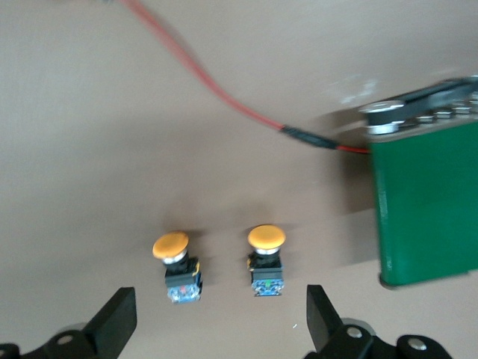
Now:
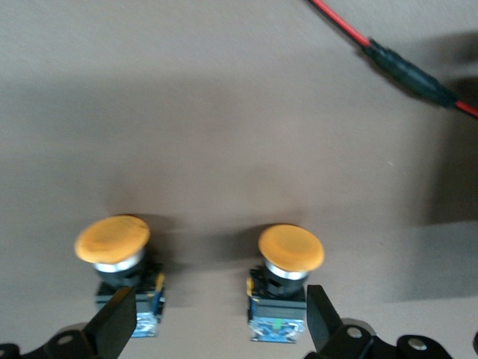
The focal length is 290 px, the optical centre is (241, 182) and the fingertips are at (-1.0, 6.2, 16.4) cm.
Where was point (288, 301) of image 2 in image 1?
[271, 268]
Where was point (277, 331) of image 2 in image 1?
[269, 288]
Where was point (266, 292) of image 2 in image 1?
[257, 264]
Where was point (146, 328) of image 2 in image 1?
[194, 294]
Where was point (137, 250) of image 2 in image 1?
[184, 249]
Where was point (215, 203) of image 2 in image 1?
[221, 219]
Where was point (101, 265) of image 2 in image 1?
[166, 259]
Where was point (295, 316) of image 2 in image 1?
[277, 277]
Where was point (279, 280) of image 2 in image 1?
[262, 256]
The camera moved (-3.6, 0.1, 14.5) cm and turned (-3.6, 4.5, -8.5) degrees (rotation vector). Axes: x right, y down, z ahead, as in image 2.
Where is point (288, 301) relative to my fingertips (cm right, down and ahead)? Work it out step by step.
Same point in image 1: (271, 268)
Lens distortion: small
Corrected for the turn = (271, 268) rotated by (3.6, -4.5, 8.5) degrees = (236, 250)
Disparity in x = 236 - 288 = -52 px
Pixels from centre = 236 - 241 = -5 px
Depth = (focal length · move right - pixels from centre · move ahead) / disparity = (290 · (-3.6) - (-5) · 14.5) / (-52) = (-1044 - (-72.5)) / (-52) = -971.5 / (-52) = 18.7 cm
Right of the camera = (x - centre x) · depth / focal length = (288 - 241) · 18.7 / 290 = 3.0 cm
Down from the camera = (y - centre y) · depth / focal length = (301 - 182) · 18.7 / 290 = 7.7 cm
From the fingertips = (right, down, depth) - fingertips = (3.0, 7.7, 18.7) - (-1.0, 6.2, 16.4) = (4.0, 1.5, 2.3) cm
If I closed now, would that point be between the fingertips? no
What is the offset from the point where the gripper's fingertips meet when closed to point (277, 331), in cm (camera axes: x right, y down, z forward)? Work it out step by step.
Same point in image 1: (269, 288)
Lens distortion: small
Corrected for the turn = (269, 288) rotated by (3.6, -4.5, 8.5) degrees = (232, 269)
Disparity in y = 269 - 331 = -62 px
Pixels from centre = 269 - 182 = 87 px
Depth = (focal length · move down - pixels from centre · move ahead) / disparity = (290 · 0.1 - 87 · 14.5) / (-62) = (29 - 1261.5) / (-62) = -1232.5 / (-62) = 19.9 cm
Right of the camera = (x - centre x) · depth / focal length = (277 - 241) · 19.9 / 290 = 2.5 cm
Down from the camera = (y - centre y) · depth / focal length = (331 - 182) · 19.9 / 290 = 10.2 cm
From the fingertips = (right, down, depth) - fingertips = (2.5, 10.2, 19.9) - (-1.0, 6.2, 16.4) = (3.5, 4.0, 3.5) cm
If I closed now, would that point be between the fingertips? no
